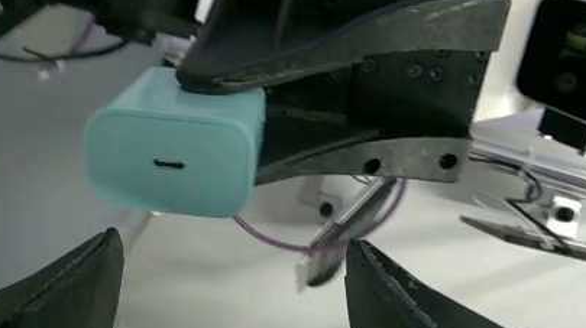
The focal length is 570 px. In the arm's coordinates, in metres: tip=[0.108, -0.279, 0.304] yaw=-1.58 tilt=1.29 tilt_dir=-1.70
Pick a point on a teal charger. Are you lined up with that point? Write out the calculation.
Teal charger: pixel (168, 148)
Going straight down, the gripper lands at: (162, 227)
Offset right in the picture ≈ 0.013 m
Offset up in the picture ≈ 0.020 m
Picture right, in the arm's axes = (cos(yaw), sin(yaw)) = (cos(-1.58), sin(-1.58)) = (-0.009, -1.000)
Picture up, in the arm's axes = (-sin(yaw), cos(yaw)) = (1.000, -0.009)
Move = offset right · picture right + offset up · picture up = 0.013 · (-0.009, -1.000) + 0.020 · (1.000, -0.009) = (0.020, -0.013) m
New position = tip + move = (0.108, -0.279) + (0.020, -0.013) = (0.128, -0.292) m
Distance to move = √(0.020² + (-0.013)²) = 0.024 m
Lined up (within 0.02 m)? 0.024 ≥ 0.02, so no
